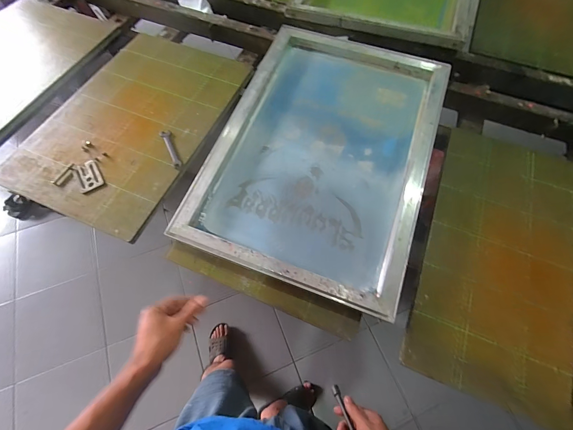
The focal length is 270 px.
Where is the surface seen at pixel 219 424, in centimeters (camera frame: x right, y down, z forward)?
(-11.7, 36.7, 47.7)

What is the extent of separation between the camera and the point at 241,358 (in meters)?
1.324

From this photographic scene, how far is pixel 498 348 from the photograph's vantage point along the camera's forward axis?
19.19 inches

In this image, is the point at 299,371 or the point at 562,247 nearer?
the point at 562,247

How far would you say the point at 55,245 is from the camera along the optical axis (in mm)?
1519

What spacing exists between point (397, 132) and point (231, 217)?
1.459 ft

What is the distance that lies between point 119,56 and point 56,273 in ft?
4.145

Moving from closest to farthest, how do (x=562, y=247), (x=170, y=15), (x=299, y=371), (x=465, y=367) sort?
(x=465, y=367), (x=562, y=247), (x=170, y=15), (x=299, y=371)

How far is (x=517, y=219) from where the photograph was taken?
0.589 metres

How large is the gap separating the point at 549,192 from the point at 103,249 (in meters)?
1.792

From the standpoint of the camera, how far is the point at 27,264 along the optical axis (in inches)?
58.85

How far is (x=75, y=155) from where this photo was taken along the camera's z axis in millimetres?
657

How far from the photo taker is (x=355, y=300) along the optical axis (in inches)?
19.64

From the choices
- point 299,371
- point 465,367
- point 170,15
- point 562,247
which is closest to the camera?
point 465,367

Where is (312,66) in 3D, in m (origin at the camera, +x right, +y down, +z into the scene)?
(0.070, -0.399, 0.733)

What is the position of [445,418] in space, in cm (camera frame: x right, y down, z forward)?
(81.3, 104.1, 140.0)

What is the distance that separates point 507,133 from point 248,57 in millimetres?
759

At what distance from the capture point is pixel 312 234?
57.2 centimetres

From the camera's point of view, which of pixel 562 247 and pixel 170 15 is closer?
pixel 562 247

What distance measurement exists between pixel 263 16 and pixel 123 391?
3.452 feet

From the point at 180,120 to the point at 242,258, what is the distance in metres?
0.419

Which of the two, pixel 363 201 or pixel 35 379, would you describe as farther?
pixel 35 379

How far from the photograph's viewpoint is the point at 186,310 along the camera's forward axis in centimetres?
44.7
